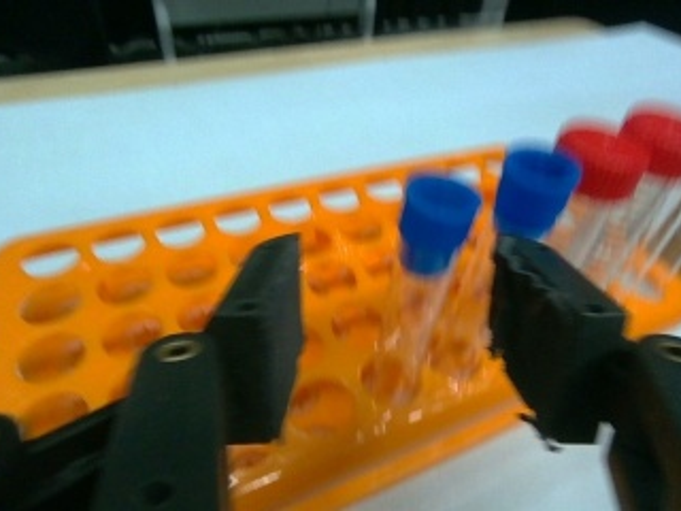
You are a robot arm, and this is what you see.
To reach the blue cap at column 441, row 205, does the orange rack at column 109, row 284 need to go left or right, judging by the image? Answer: Right
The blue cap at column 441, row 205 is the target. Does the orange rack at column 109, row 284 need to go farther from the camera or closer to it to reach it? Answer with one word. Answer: Closer
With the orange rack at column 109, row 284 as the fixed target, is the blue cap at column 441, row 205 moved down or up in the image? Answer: Down
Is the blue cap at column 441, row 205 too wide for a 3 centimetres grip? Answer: No
